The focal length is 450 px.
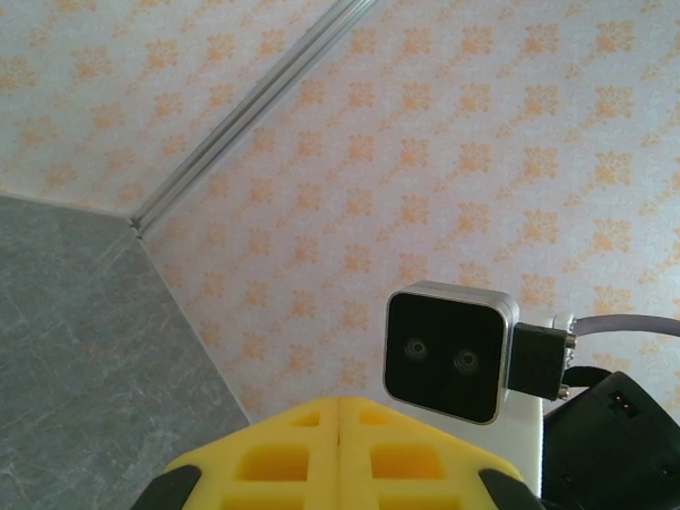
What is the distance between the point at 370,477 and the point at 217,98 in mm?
796

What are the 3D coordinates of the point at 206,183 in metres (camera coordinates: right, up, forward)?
(-0.258, 0.137, 0.853)

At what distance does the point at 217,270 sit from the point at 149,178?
0.213 m

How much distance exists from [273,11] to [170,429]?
625 mm

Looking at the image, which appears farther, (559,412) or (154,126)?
(154,126)

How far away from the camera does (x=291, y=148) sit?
79.7 centimetres

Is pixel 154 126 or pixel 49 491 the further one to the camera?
pixel 154 126

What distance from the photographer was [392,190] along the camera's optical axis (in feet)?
2.405

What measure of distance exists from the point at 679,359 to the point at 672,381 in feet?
0.103

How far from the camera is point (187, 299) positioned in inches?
33.51

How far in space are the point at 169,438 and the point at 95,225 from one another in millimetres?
378

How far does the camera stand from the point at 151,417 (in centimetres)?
54.8

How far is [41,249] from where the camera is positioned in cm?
59.2

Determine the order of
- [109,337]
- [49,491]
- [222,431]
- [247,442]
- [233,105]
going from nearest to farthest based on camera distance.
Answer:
[247,442] < [49,491] < [109,337] < [222,431] < [233,105]

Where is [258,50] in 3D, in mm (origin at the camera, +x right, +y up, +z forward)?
(-135, 340, 732)

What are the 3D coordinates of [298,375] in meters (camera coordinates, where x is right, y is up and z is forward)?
(-0.072, -0.208, 0.763)

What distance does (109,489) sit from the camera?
44.6 cm

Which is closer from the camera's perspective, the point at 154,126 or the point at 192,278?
the point at 154,126

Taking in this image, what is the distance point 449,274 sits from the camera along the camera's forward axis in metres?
0.694

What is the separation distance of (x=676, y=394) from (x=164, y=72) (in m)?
0.841

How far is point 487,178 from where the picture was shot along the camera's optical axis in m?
0.685

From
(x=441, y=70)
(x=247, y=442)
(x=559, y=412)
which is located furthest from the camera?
(x=441, y=70)

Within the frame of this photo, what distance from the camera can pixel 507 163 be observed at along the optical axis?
26.63 inches
